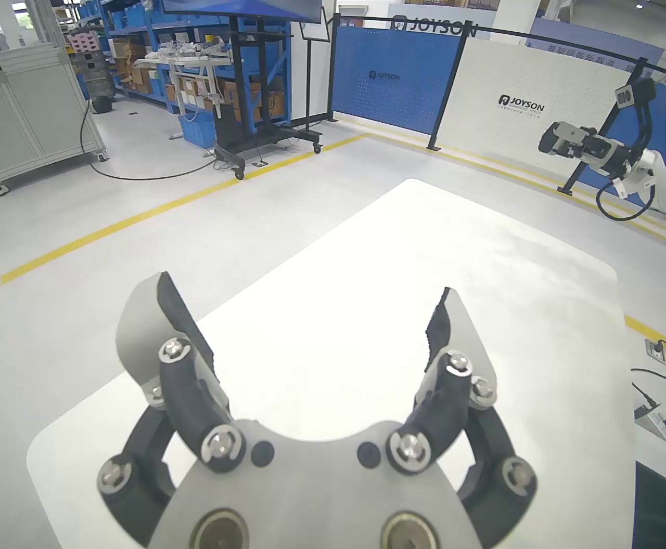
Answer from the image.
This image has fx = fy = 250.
The spot at (419, 322) lies at roughly 0.41 m from the camera.
The spot at (177, 46) is at a depth of 1.91 m.
The z-distance from the camera to the spot at (520, 402) is 0.33 m.
The estimated depth of the spot at (480, 54) from the camera is 2.15 m.
Judging by eye, the spot at (265, 21) is 2.02 m from the camera.
The depth of the spot at (244, 287) is 1.23 m.
